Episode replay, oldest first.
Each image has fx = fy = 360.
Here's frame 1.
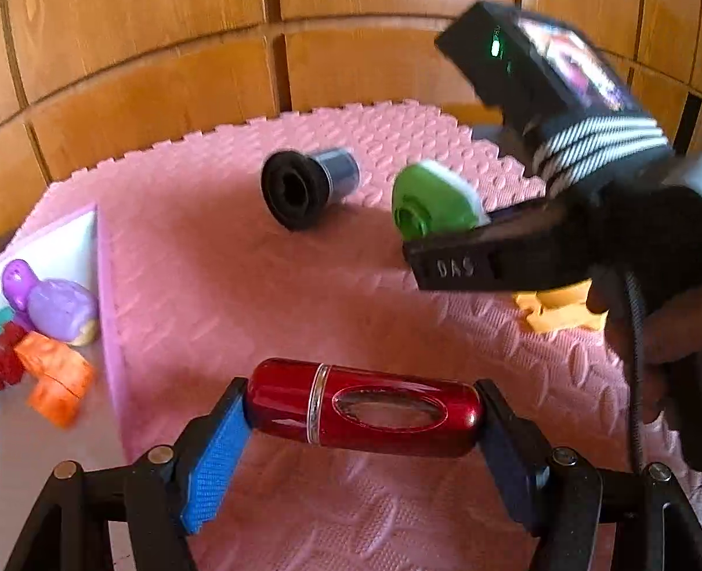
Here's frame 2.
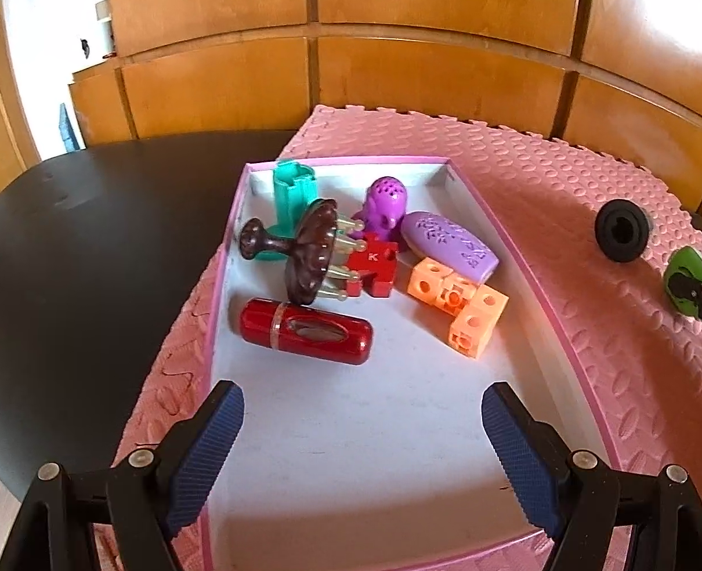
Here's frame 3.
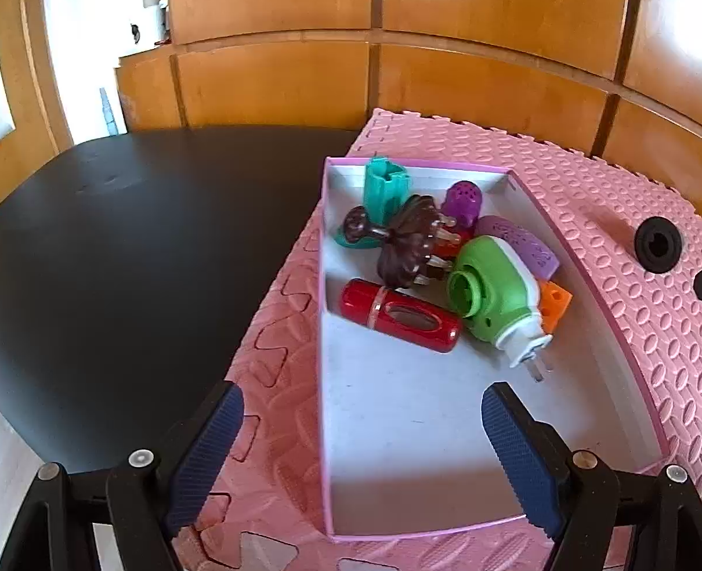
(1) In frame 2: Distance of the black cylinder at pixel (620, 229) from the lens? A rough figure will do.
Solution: Looks like 25 cm.
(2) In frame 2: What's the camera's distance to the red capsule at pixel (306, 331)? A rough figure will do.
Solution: Around 18 cm.
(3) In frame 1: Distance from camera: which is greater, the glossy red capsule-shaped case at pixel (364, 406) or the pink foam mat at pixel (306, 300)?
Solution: The pink foam mat is deeper.
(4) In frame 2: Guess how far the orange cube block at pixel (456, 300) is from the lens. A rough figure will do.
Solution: Maybe 21 cm.
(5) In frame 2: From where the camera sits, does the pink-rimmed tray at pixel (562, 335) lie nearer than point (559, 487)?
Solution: no
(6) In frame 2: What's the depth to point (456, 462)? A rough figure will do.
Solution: About 15 cm.
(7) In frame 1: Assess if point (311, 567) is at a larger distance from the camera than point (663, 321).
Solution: yes
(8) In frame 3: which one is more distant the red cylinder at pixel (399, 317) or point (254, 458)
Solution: The red cylinder at pixel (399, 317) is the farther one.
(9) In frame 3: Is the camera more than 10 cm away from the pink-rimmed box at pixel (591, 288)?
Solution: yes
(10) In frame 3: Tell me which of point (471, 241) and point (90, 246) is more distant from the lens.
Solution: That's point (90, 246).
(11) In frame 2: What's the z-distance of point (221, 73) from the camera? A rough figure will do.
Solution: Around 47 cm.
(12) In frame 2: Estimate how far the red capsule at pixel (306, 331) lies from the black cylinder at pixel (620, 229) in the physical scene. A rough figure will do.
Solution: It's about 29 cm.
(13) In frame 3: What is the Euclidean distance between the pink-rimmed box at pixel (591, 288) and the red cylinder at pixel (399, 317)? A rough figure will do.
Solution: I get 14 cm.
